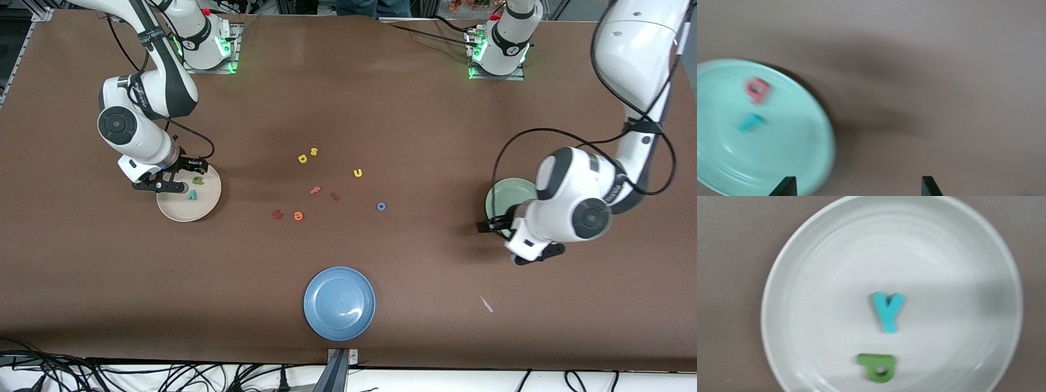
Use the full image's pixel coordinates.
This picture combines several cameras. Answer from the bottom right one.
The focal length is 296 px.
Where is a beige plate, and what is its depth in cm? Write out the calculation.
Position in the image: (812, 256)
Edge pixels: (763, 345), (1019, 281)
Size in pixels = sqrt((1019 - 763)^2 + (345 - 281)^2) = 264 px
Real size: about 19.8 cm
Distance = focal length * real size / size in pixels = 296 * 19.8 / 264 = 22.2 cm
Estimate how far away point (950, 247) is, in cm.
22.6
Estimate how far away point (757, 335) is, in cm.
24.5
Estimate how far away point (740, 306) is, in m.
0.237
